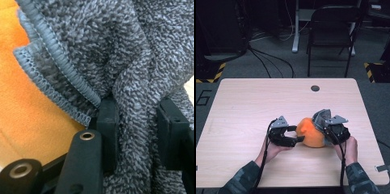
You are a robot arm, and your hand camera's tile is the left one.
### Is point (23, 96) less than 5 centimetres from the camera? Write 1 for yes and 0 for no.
0

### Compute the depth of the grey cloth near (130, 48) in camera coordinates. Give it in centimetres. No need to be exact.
8 centimetres

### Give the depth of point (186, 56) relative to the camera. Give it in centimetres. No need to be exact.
8 centimetres

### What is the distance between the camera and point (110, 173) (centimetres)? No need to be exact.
8 centimetres

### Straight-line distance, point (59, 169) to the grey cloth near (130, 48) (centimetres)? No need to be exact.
6 centimetres

